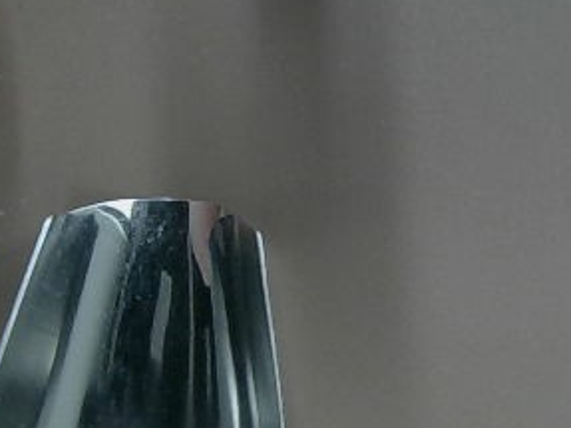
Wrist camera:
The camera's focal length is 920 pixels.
Input: What's the depth of the surface at (x=337, y=130) in this frame (inches)? Tell me briefly.
Output: Maybe 12.5 in.
Input: Let me know the depth of the surface at (x=188, y=190). Measure in inches. Tell me briefly.
Output: About 12.7 in.
Input: the depth at the surface at (x=168, y=293) (inches)? Answer in a sentence.
Output: Its depth is about 11.7 in.
Input: Does the gap between the lens and the surface at (x=110, y=301) exceed 30 in? Yes or no?
Output: no
Input: Would the surface at (x=134, y=259) be more than 6.2 in from the camera in this shot? Yes or no?
Output: yes
